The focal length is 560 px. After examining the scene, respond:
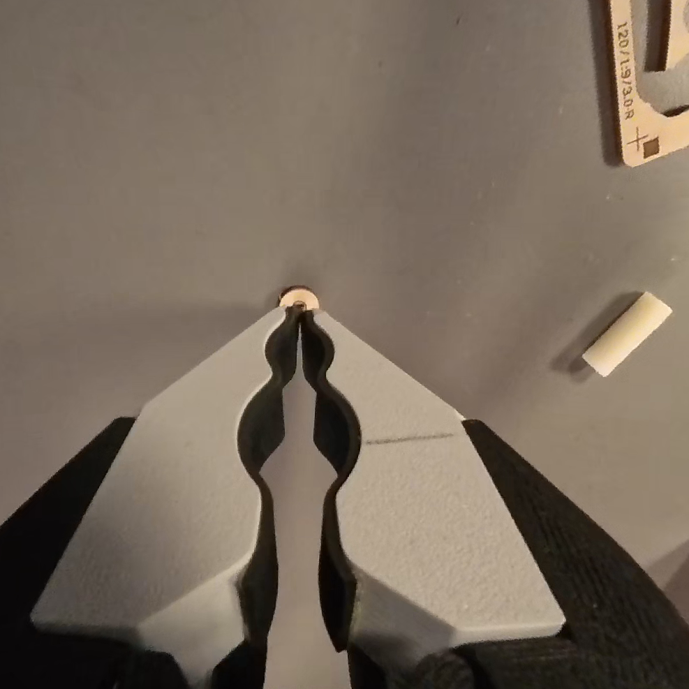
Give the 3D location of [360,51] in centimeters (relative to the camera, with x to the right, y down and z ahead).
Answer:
(0.3, -6.9, 13.7)

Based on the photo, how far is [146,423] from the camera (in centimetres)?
9.3

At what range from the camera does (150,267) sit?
14.8 cm

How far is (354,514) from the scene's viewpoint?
0.256 feet

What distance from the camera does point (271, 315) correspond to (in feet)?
0.42

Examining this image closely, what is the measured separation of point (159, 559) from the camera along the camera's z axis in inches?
2.74

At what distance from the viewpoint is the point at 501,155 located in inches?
6.11

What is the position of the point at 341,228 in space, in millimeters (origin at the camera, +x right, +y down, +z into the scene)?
(-2, -31, 155)

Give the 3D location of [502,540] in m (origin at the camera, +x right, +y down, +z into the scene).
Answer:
(0.021, 0.026, 0.076)

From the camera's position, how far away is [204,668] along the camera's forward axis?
0.233 feet

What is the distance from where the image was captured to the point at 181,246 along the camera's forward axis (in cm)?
14.8

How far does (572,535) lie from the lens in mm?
77
